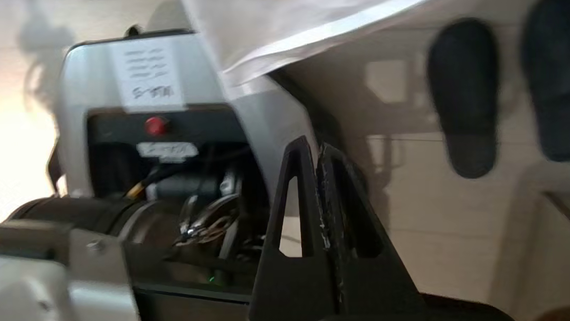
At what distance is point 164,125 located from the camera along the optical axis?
0.535m

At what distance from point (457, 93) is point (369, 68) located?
0.160m

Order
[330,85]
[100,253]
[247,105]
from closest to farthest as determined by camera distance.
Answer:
[100,253] < [247,105] < [330,85]

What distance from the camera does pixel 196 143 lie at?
53.8 centimetres

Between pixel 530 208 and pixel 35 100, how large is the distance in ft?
3.918

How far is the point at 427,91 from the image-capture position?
62.2cm

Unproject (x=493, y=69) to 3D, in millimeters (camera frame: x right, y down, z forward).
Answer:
(349, -151, 562)

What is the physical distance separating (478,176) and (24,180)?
1.271 metres

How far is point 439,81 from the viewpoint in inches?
23.11

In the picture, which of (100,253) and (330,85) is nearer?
(100,253)

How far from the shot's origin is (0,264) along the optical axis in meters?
0.285

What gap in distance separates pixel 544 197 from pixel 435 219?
0.199m

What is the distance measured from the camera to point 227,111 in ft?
1.618

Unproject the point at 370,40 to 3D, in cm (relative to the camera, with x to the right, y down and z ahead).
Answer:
(15.3, -21.5, 61.2)

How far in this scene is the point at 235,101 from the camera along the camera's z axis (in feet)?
1.530

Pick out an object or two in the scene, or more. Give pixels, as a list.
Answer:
- duvet [290,14]

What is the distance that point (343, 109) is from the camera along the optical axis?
0.678 metres
